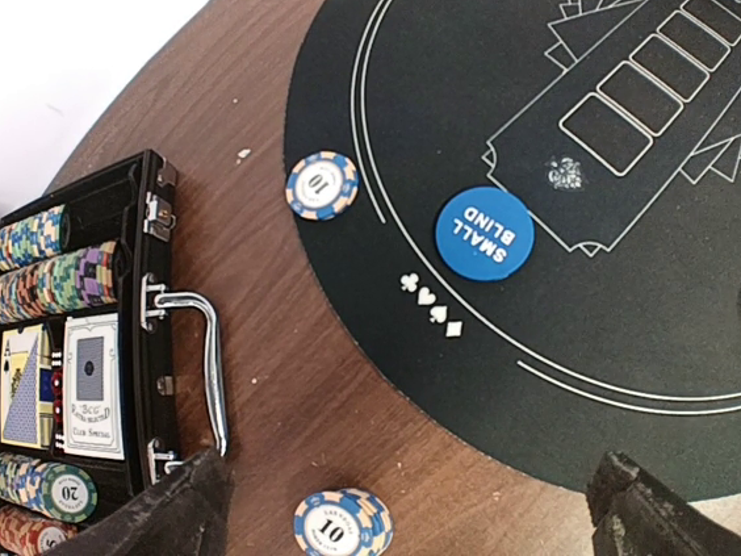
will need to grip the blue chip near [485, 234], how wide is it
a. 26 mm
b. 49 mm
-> b
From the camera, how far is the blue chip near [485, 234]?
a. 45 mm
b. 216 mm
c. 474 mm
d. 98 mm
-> b
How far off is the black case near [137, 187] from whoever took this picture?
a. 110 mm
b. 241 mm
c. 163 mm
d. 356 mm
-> b
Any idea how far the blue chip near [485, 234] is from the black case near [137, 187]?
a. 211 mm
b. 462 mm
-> a
